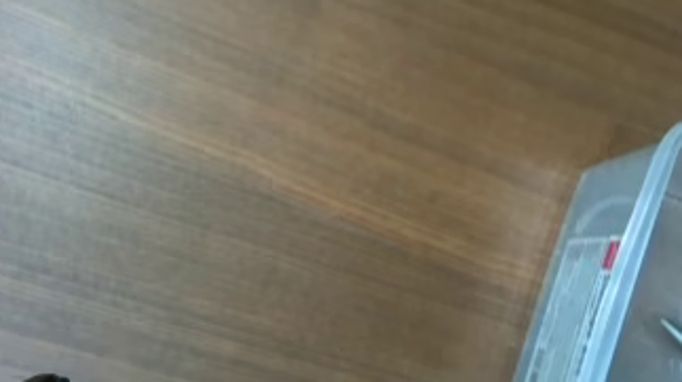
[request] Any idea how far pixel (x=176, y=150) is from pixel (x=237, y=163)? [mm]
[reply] ~28 millimetres.
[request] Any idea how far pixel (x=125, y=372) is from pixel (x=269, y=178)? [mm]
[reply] ~107 millimetres.
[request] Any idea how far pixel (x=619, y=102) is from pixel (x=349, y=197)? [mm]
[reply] ~150 millimetres.
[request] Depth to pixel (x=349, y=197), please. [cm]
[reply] ~33.0 centimetres.
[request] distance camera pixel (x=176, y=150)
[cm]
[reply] ~32.5 centimetres.
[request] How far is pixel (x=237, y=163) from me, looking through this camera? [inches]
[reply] ~12.9 inches.
